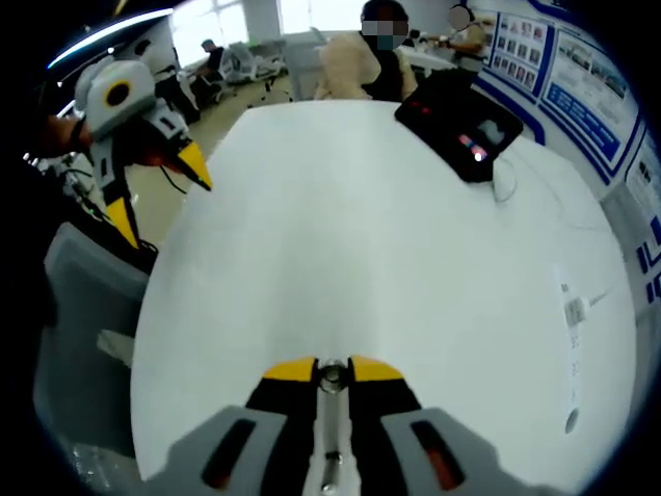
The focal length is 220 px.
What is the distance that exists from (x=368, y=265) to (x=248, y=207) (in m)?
0.167

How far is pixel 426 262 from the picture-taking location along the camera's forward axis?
0.213 metres

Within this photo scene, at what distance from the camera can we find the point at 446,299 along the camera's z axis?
19.0 cm

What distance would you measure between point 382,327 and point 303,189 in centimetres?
19.1

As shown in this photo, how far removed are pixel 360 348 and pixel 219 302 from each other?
0.146m

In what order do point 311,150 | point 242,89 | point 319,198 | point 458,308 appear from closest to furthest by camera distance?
1. point 458,308
2. point 319,198
3. point 311,150
4. point 242,89

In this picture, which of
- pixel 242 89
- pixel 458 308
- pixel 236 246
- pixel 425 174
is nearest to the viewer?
pixel 458 308

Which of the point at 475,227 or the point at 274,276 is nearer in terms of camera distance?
the point at 274,276

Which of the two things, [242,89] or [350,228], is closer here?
[350,228]

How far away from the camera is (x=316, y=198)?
0.872ft

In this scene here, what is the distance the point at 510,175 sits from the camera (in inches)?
11.64

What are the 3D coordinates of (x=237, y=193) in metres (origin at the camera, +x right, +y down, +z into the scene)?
(-0.130, -0.076, 0.281)

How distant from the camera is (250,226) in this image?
24.8 centimetres

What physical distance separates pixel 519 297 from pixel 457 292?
0.094 metres

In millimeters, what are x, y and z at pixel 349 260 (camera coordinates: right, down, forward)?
(19, 13, 219)

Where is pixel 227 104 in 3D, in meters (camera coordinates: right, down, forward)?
(-1.522, -2.123, 2.441)

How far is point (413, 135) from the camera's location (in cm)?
34.6

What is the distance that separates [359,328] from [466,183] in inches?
10.48

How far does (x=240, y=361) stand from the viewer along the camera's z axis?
0.553ft

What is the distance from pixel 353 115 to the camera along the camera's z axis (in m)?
0.390

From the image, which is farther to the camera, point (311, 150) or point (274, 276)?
point (311, 150)

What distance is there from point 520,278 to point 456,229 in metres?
0.109

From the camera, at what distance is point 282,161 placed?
31.2 cm
